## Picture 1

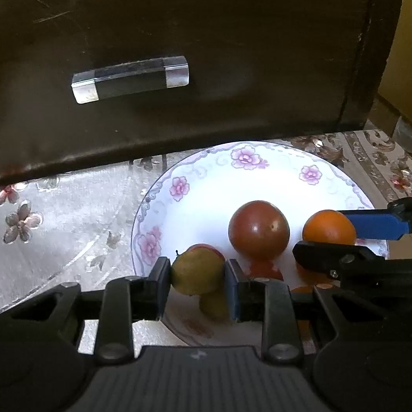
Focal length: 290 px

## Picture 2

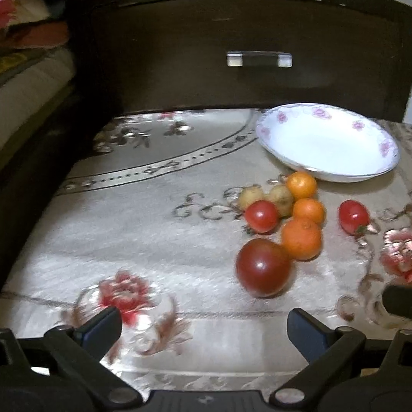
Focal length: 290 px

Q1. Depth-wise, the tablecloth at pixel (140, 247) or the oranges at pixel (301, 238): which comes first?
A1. Looking at the tablecloth at pixel (140, 247) and the oranges at pixel (301, 238), the camera sits closer to the oranges.

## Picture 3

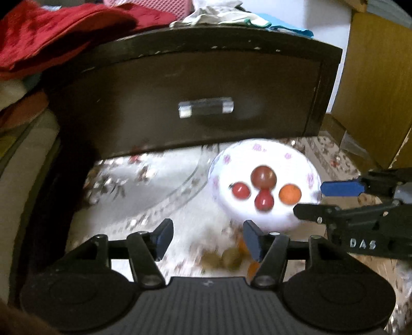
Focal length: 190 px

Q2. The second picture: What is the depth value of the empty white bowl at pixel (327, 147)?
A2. By my estimate, the empty white bowl at pixel (327, 147) is 33.1cm from the camera.

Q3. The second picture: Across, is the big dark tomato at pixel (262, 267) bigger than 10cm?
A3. No

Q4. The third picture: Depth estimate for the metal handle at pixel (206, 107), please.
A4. Seen from the camera, the metal handle at pixel (206, 107) lies at a depth of 30.0cm.

